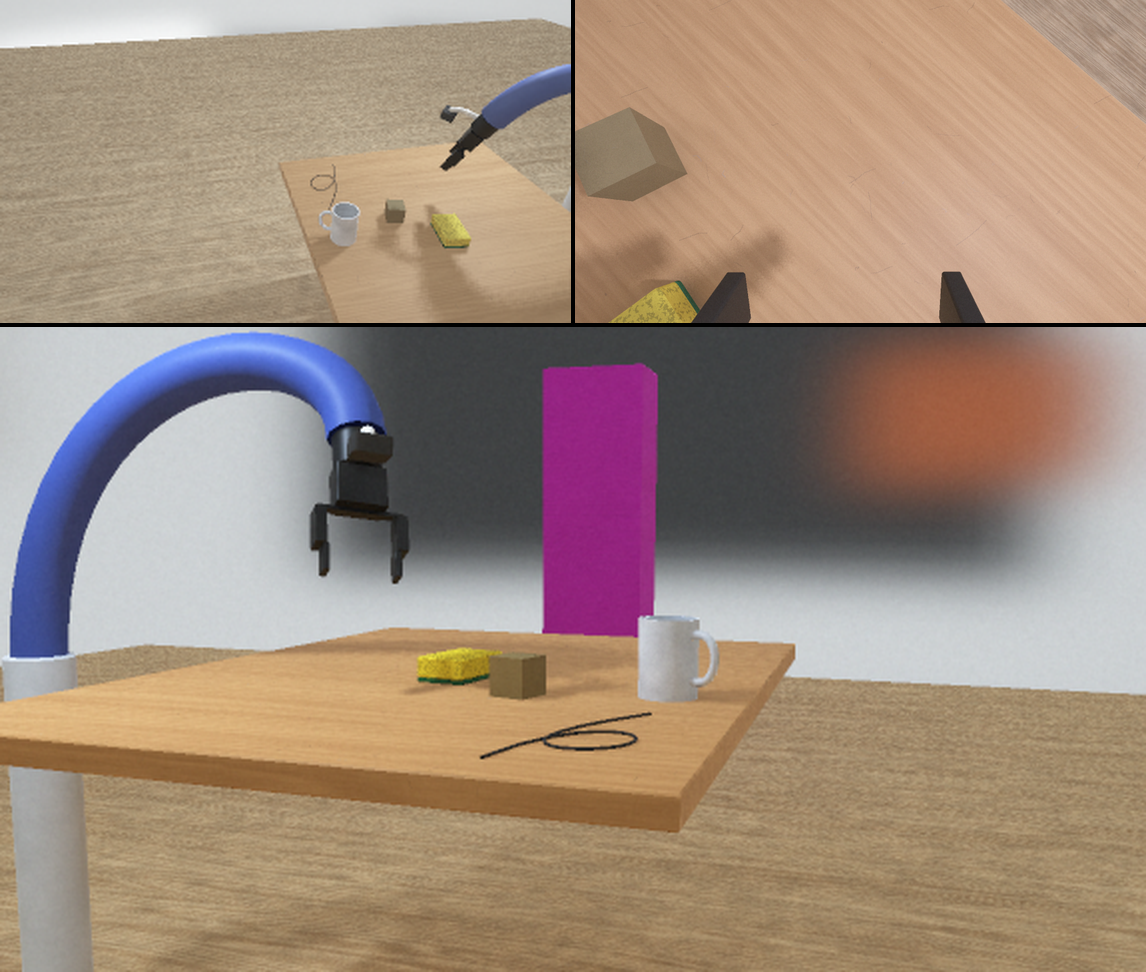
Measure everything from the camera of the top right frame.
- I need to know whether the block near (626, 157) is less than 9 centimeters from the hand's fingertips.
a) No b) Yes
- a
